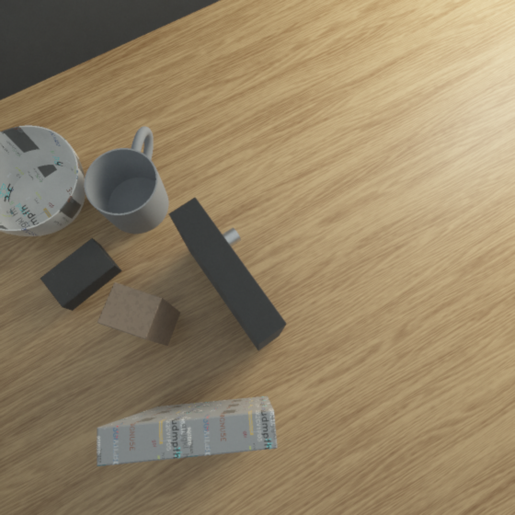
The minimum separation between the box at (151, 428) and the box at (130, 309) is 5.7 centimetres.
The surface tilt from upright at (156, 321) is 1°.
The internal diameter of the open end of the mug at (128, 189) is 6.7 centimetres.
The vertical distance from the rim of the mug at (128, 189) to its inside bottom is 5.8 centimetres.
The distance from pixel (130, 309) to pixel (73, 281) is 10.7 centimetres.
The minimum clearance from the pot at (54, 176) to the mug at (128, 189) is 0.9 centimetres.
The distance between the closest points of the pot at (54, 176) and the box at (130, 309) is 10.3 centimetres.
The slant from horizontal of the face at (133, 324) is 0°.
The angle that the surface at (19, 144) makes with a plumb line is 13°.
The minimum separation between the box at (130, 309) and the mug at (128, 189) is 7.1 centimetres.
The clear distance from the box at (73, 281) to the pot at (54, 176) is 2.9 centimetres.
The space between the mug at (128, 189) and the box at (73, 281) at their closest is 2.4 centimetres.
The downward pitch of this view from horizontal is 75°.
